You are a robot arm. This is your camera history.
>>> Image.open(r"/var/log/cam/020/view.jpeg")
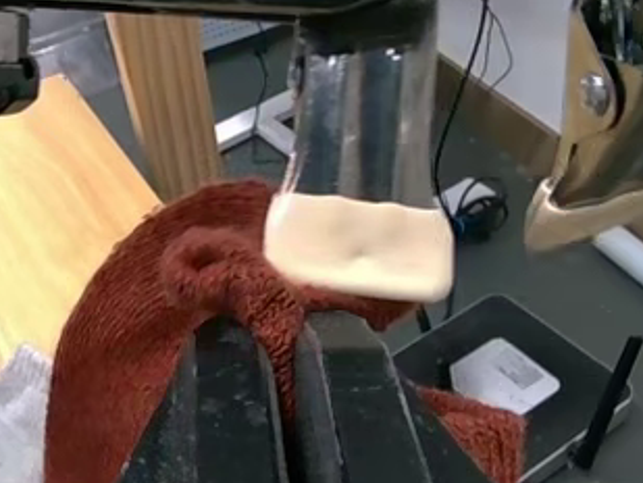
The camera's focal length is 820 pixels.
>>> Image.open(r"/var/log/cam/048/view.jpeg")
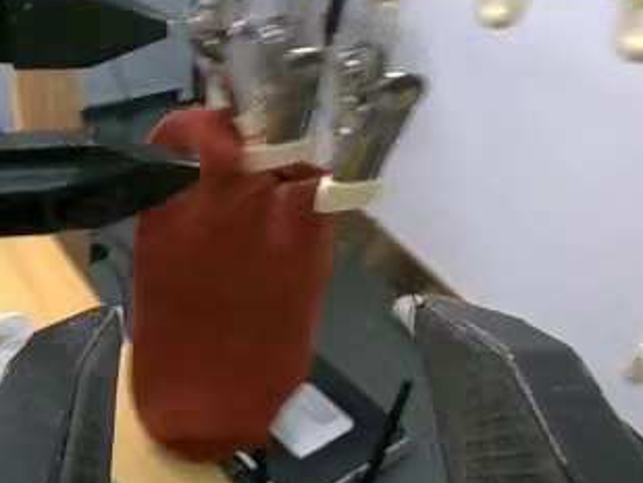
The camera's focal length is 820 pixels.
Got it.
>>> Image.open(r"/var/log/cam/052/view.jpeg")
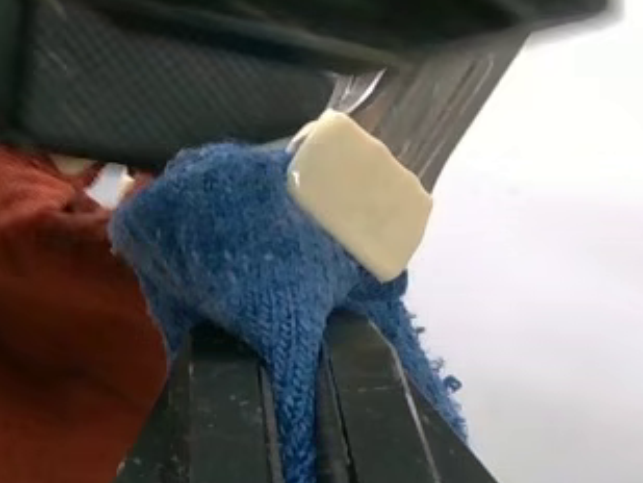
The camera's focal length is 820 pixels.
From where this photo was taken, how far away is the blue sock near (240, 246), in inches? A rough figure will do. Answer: around 3 in
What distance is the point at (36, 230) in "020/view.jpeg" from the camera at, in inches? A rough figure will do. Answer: around 16 in
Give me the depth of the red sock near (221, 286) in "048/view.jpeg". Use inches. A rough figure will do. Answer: around 12 in
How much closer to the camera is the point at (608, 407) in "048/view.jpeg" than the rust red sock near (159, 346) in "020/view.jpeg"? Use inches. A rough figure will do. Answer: 1 in
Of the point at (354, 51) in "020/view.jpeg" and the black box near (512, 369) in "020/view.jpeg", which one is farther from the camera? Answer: the black box near (512, 369) in "020/view.jpeg"
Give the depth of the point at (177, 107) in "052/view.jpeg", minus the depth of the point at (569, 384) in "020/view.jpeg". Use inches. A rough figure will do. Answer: -38 in
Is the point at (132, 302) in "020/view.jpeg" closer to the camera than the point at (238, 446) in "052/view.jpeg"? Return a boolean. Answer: false
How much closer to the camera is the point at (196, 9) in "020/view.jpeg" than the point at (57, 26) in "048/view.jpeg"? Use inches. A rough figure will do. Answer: 6 in
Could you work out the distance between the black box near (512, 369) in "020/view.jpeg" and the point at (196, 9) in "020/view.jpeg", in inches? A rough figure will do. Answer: around 41 in
